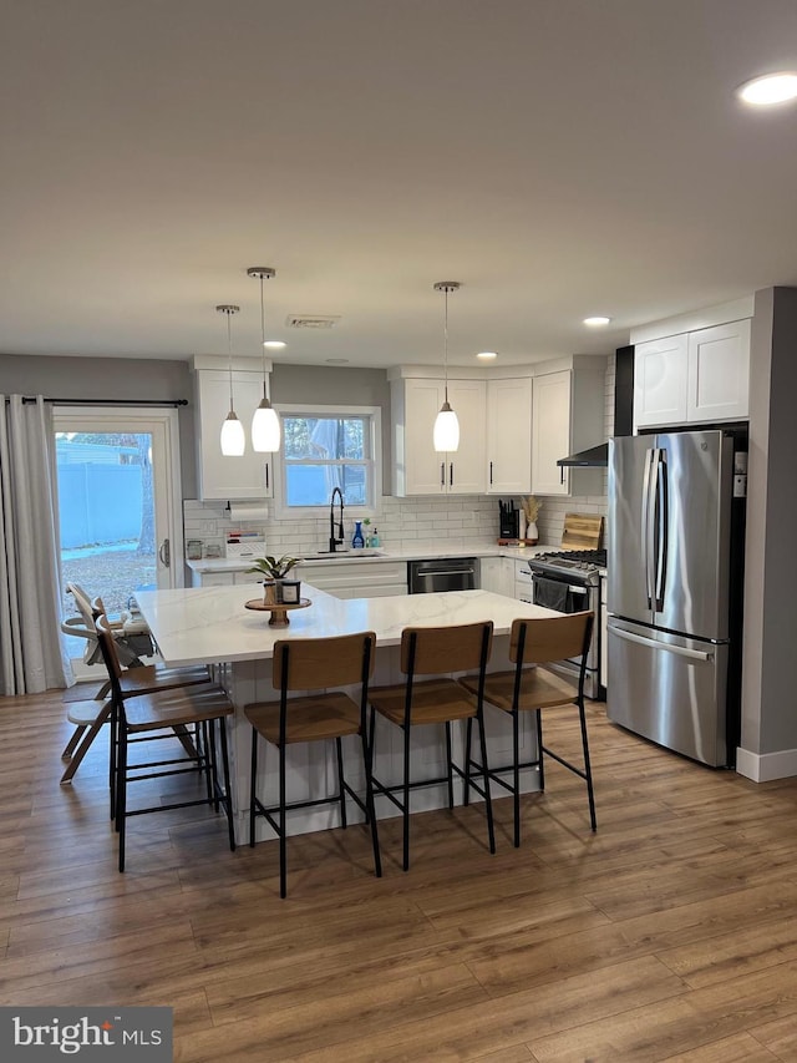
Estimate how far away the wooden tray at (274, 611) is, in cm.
352.0
